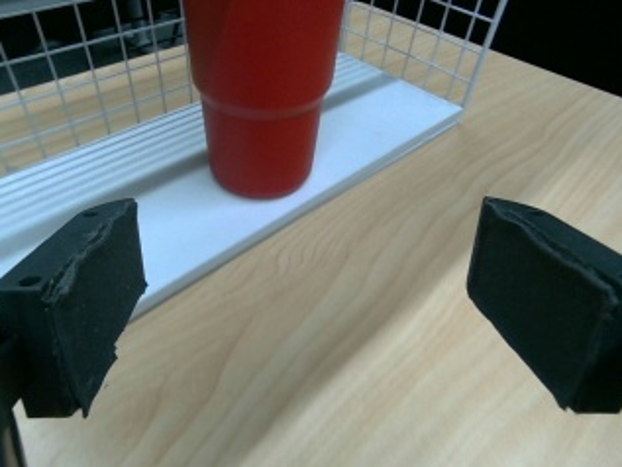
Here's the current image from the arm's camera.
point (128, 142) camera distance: 32.0 cm
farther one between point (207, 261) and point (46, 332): point (207, 261)
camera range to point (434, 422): 20.7 cm
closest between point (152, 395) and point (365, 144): point (152, 395)
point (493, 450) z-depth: 20.2 cm
